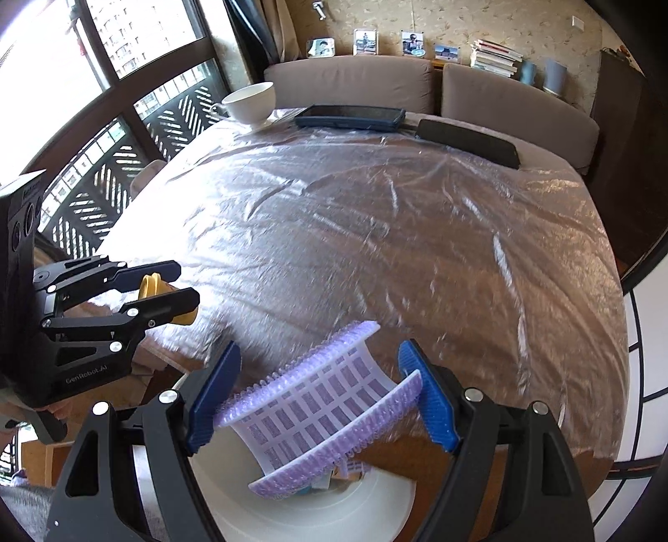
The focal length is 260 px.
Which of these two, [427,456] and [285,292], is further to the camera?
[285,292]

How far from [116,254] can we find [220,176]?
0.172m

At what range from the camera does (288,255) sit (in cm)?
19.9

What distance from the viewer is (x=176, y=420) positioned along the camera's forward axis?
2.44 inches

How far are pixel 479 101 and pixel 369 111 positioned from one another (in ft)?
3.438

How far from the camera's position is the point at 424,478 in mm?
105

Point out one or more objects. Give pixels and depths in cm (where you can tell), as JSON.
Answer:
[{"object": "white bin", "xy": [355, 513]}, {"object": "yellow lid", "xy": [151, 286], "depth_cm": 13.2}]

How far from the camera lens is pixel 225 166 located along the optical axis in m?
0.296

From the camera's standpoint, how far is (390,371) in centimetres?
14.2

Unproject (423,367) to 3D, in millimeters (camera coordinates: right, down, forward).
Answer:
(38, 32, 88)

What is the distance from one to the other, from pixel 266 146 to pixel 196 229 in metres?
0.151

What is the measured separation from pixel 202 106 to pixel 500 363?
1.686m

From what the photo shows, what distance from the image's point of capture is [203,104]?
113.5cm

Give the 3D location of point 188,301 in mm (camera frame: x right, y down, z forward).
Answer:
(-78, 12, 134)

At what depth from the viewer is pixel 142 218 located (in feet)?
0.913

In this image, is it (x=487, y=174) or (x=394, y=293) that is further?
(x=487, y=174)

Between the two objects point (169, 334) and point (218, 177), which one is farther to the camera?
point (218, 177)

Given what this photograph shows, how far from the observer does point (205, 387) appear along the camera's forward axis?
0.249 feet
